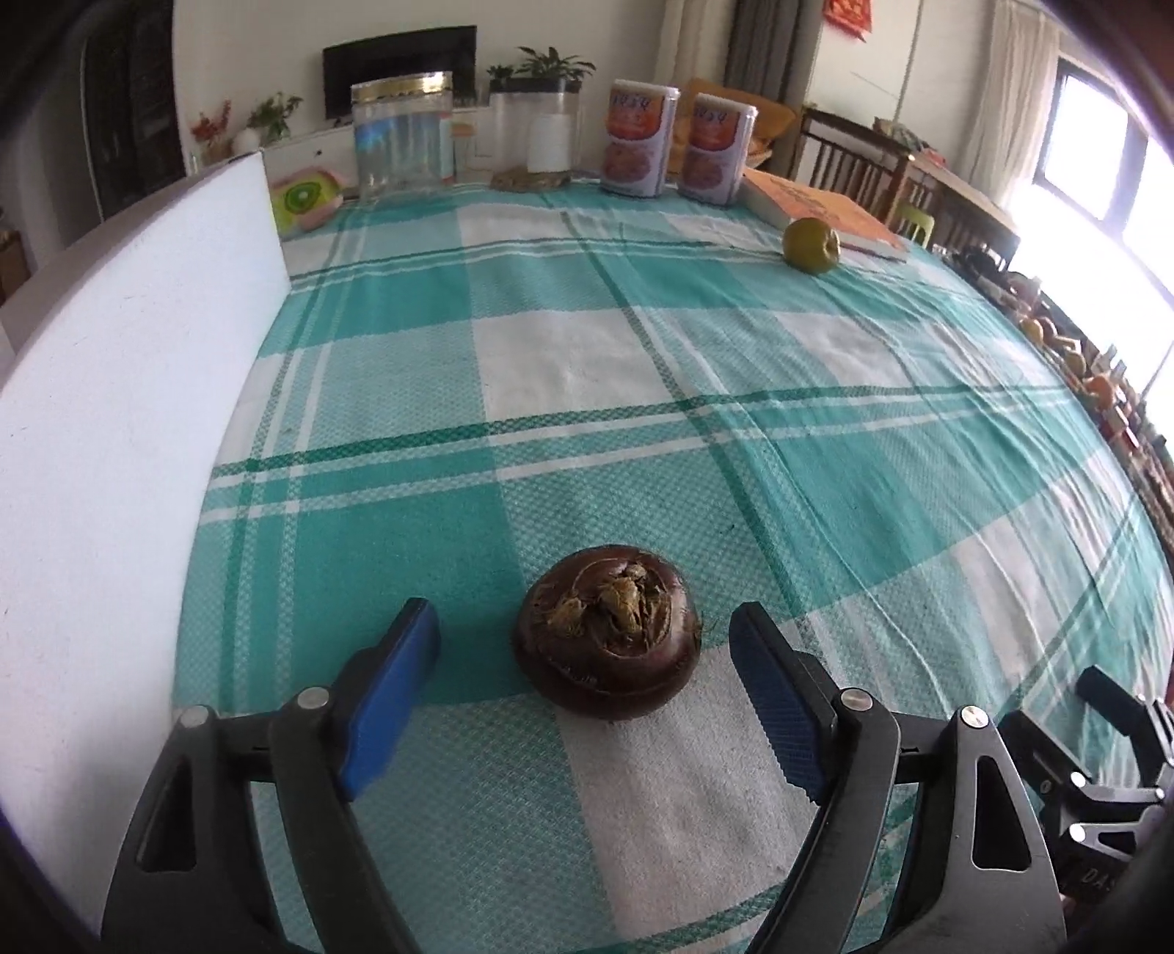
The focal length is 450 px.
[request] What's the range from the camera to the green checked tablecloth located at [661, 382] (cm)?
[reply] around 19.0 cm
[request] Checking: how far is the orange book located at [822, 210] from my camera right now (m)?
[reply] around 0.382 m
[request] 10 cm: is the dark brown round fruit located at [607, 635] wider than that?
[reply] no
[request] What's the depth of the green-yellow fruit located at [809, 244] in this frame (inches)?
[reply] around 11.1 in
